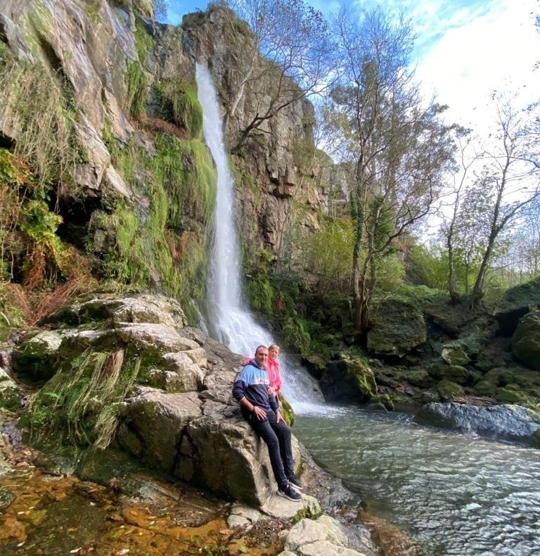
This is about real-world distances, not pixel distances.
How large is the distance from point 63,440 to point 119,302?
228cm

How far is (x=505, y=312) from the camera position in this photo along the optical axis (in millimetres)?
14383

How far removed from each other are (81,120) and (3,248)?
3389 mm

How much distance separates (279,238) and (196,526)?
1778 centimetres

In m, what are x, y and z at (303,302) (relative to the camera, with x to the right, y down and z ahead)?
(1.64, 1.19, 17.11)

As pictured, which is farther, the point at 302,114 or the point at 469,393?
the point at 302,114

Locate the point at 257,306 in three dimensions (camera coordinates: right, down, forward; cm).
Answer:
(-54, 124, 1523)

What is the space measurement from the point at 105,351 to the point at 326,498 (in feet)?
10.4

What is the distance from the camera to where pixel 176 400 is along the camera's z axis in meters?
3.80

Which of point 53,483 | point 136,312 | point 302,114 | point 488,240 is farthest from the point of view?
point 302,114

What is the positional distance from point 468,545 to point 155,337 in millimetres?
4122

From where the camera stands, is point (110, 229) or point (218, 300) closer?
point (110, 229)

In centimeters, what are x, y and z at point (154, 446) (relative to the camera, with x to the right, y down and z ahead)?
(-114, 166, 345)

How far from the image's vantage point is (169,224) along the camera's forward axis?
1116cm

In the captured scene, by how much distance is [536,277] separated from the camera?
50.9ft

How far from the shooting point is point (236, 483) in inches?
124

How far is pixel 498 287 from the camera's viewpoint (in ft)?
58.9

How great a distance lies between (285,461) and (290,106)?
2393 cm

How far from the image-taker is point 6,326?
4.81 m

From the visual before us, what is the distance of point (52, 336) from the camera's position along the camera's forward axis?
473cm

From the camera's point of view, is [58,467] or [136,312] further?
[136,312]

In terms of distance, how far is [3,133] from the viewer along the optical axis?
536 centimetres

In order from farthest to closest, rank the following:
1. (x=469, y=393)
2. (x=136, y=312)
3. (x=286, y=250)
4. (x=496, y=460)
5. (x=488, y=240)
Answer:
1. (x=286, y=250)
2. (x=488, y=240)
3. (x=469, y=393)
4. (x=496, y=460)
5. (x=136, y=312)
